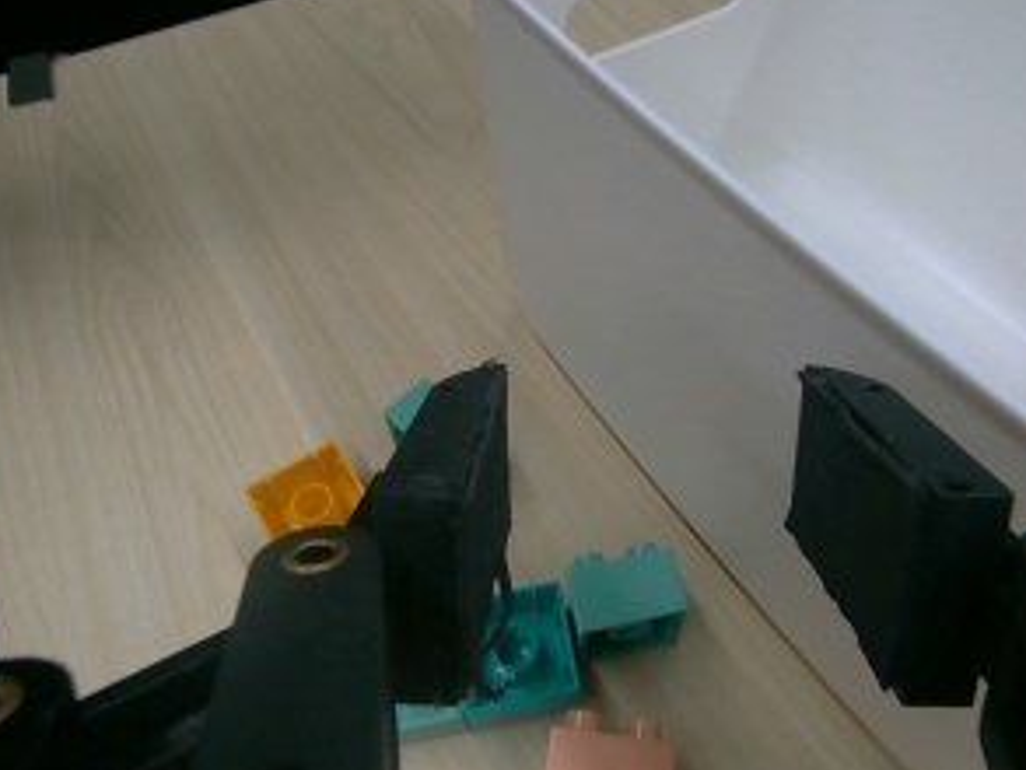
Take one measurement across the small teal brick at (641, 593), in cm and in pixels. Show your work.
True size ≈ 3.2 cm
Edges: (573, 611), (685, 583)
Size in pixels = √((685 - 573)² + (611 - 583)²) = 115 px
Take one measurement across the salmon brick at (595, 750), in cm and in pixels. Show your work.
True size ≈ 3.1 cm
Edges: (548, 750), (674, 750)
Size in pixels = 674 - 548 = 126 px
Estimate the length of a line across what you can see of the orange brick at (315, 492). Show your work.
True size ≈ 3.1 cm
Edges: (261, 520), (355, 473)
Size in pixels = √((355 - 261)² + (520 - 473)²) = 105 px
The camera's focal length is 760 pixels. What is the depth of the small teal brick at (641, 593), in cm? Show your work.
Distance from the camera = focal length × true size / size in pixels = 760 × 3.2 / 115 = 21.1 cm
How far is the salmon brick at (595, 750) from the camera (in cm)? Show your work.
Distance from the camera = focal length × true size / size in pixels = 760 × 3.1 / 126 = 18.7 cm
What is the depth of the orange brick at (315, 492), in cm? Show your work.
Distance from the camera = focal length × true size / size in pixels = 760 × 3.1 / 105 = 22.4 cm
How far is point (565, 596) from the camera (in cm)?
23.1
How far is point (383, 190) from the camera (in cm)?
35.4
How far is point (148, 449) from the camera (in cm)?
27.1
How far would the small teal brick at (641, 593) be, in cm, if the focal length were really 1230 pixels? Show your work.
Distance from the camera = focal length × true size / size in pixels = 1230 × 3.2 / 115 = 34.2 cm
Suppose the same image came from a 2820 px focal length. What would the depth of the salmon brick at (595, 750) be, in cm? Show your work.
Distance from the camera = focal length × true size / size in pixels = 2820 × 3.1 / 126 = 69.4 cm
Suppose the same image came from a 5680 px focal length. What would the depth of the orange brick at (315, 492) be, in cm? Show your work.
Distance from the camera = focal length × true size / size in pixels = 5680 × 3.1 / 105 = 167.7 cm
